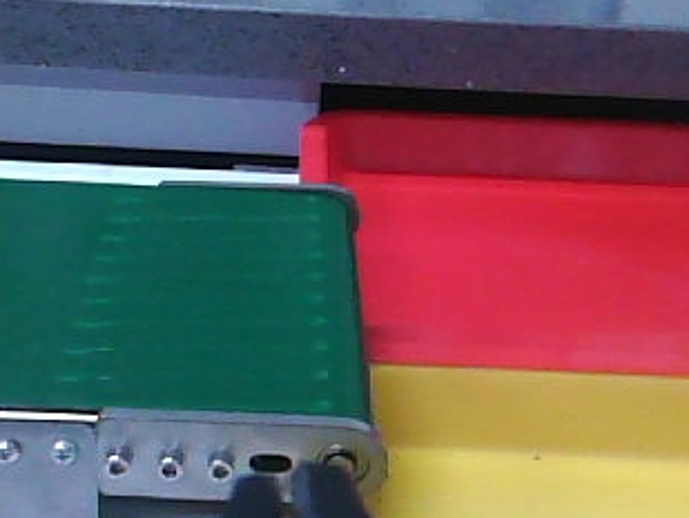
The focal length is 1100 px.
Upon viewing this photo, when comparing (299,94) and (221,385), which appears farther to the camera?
(299,94)

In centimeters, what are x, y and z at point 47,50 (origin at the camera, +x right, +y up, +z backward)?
(-15.8, 11.1, -57.9)

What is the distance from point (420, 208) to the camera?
1.913 feet

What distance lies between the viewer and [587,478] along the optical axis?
1.302ft

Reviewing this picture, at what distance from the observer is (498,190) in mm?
608

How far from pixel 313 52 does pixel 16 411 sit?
1.069 ft

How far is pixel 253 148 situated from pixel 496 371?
267 millimetres

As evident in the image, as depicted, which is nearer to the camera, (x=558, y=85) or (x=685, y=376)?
(x=685, y=376)

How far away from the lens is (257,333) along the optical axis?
34.4cm

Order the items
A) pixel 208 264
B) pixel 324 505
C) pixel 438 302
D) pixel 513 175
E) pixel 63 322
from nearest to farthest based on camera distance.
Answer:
pixel 324 505 → pixel 63 322 → pixel 208 264 → pixel 438 302 → pixel 513 175

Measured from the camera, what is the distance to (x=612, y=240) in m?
0.565

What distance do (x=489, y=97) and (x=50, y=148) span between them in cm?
25.0

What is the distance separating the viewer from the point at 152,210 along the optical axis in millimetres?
414

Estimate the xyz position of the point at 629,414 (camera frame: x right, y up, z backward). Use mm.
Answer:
(103, -56, -406)

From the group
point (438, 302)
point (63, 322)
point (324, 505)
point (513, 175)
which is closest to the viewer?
point (324, 505)

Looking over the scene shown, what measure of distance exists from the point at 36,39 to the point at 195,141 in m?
0.103

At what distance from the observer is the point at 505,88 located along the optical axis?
23.21 inches

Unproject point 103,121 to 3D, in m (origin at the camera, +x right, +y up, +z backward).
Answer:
(-0.136, 0.077, -0.613)

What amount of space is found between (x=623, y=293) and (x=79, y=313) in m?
0.273

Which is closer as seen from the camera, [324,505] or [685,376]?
[324,505]

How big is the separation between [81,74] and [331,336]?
31.5cm

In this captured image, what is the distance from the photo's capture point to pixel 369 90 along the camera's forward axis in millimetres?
611

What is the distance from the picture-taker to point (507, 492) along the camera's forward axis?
0.388m
